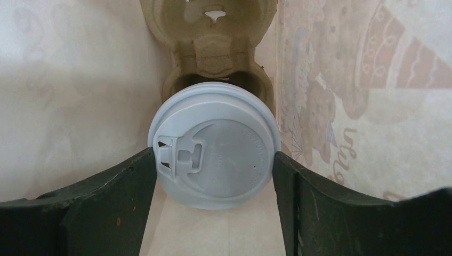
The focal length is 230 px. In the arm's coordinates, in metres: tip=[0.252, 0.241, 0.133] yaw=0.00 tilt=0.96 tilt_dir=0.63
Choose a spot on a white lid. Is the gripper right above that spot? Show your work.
White lid: pixel (214, 136)
Going straight down, the gripper lands at: (214, 154)
Gap right in the image ≈ -0.009 m
Gap up in the image ≈ 0.019 m
Image right, in the arm's axes = (cos(yaw), sin(yaw)) = (cos(0.00), sin(0.00)) = (1.000, 0.000)
Image up, in the arm's axes = (-sin(yaw), cos(yaw)) = (0.000, 1.000)
Move = gap right * image right + gap up * image up = -0.009 * (1.000, 0.000) + 0.019 * (0.000, 1.000) = (-0.009, 0.019) m
New position = tip + move = (0.252, 0.241) + (-0.009, 0.019) = (0.243, 0.260) m
Distance to move = sqrt((-0.009)^2 + 0.019^2) = 0.021 m
Lined up (within 0.02 m)? 0.021 >= 0.02, so no
